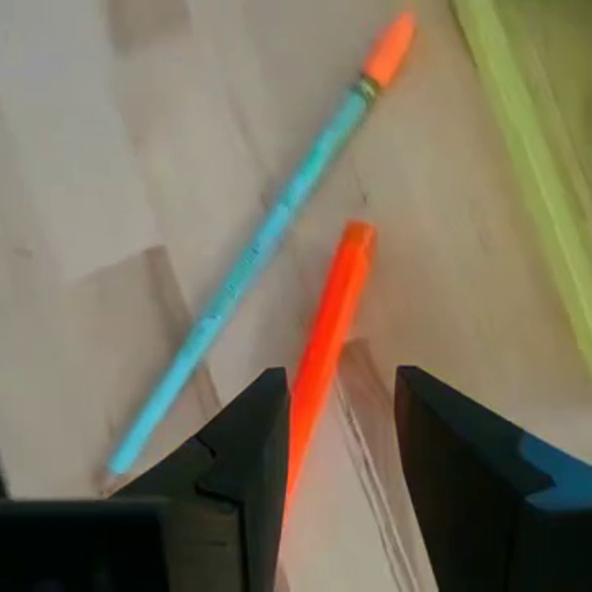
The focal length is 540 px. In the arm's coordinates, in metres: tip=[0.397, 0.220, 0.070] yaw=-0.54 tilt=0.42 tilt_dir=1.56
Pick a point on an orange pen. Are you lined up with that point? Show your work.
Orange pen: at (321, 356)
Where the gripper would land: (375, 352)
Error right in the image ≈ -0.017 m
Error up in the image ≈ 0.000 m
Image right, in the arm's axes = (cos(yaw), sin(yaw)) = (cos(-0.54), sin(-0.54)) = (0.858, -0.514)
Image up, in the arm's axes = (-sin(yaw), cos(yaw)) = (0.514, 0.858)
Move = error right × image right + error up × image up = -0.017 × (0.858, -0.514) + 0.000 × (0.514, 0.858) = (-0.015, 0.009) m
Goal = tip + move = (0.397, 0.220) + (-0.015, 0.009) = (0.382, 0.229) m
Distance to move = √((-0.015)² + 0.009²) = 0.017 m
Lined up (within 0.02 m)? 0.017 < 0.02, so yes
